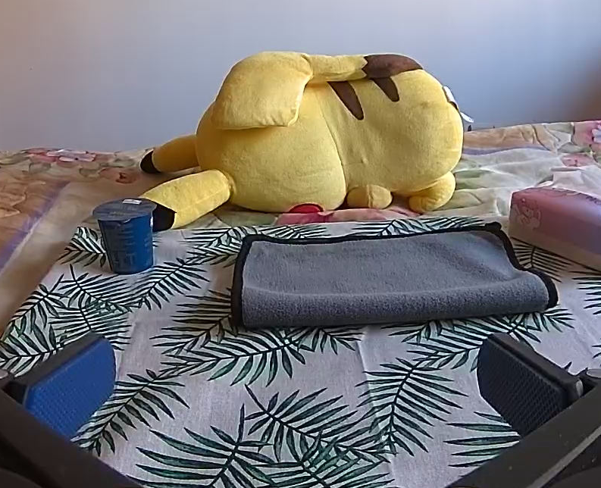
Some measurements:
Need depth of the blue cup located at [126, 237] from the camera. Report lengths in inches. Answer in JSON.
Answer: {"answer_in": 21.2}
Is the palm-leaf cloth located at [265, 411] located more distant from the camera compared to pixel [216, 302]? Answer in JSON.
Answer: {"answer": false}
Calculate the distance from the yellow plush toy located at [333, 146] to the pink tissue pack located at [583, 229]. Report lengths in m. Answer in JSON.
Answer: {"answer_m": 0.341}
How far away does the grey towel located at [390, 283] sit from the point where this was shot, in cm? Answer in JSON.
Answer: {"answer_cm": 50.6}
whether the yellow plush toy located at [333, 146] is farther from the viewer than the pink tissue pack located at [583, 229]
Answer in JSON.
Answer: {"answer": true}
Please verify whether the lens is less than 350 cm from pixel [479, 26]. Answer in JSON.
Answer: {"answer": true}
